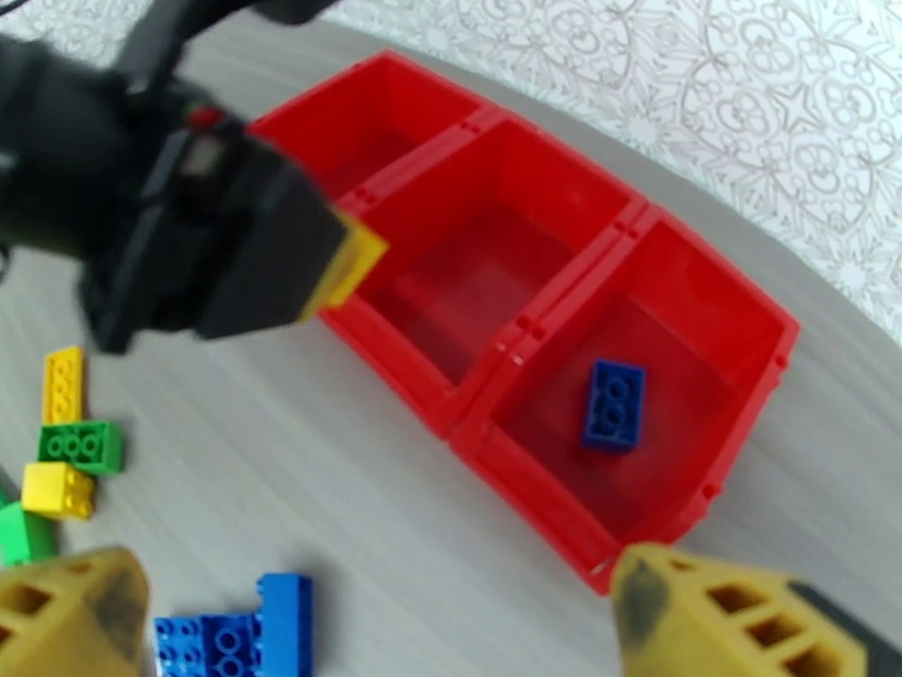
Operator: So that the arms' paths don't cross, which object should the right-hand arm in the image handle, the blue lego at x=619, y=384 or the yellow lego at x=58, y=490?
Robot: the blue lego
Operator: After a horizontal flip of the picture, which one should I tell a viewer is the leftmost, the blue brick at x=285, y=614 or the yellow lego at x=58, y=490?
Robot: the blue brick
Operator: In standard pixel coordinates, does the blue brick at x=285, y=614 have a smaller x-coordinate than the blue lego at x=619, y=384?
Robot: yes
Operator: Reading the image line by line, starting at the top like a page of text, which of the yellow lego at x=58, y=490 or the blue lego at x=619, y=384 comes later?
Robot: the yellow lego
